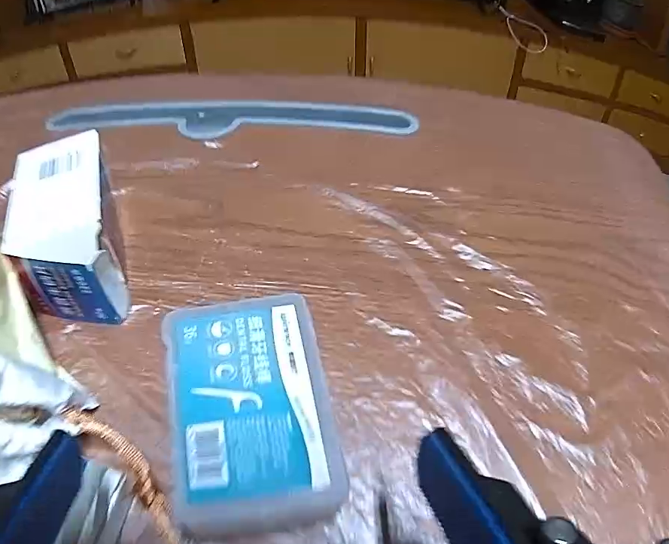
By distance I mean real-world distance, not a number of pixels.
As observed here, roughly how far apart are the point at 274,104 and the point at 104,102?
0.454ft

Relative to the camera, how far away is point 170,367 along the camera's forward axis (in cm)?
14.9

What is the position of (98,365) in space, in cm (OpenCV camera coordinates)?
(-9.9, 3.8, 17.4)

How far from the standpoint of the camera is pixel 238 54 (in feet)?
4.801

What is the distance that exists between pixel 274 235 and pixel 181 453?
123 millimetres

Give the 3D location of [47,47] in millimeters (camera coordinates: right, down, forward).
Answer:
(-1005, -872, 1330)

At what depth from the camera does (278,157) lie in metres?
0.269

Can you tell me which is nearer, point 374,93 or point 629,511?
point 629,511

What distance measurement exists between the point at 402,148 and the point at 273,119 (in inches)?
3.44

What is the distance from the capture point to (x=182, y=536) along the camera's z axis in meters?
0.134

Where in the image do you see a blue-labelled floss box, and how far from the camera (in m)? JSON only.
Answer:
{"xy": [253, 413], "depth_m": 0.140}

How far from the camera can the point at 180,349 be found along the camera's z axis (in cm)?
15.3

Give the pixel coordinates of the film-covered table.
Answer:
(502,262)

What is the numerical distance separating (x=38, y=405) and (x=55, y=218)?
0.081 meters

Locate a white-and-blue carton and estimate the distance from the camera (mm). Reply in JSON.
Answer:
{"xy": [73, 217], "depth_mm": 168}

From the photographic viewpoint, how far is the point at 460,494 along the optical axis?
0.287 feet

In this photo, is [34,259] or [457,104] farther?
[457,104]

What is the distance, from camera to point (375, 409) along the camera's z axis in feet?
0.561

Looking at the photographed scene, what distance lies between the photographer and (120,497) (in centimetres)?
12.9

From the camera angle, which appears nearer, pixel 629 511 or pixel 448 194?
pixel 629 511
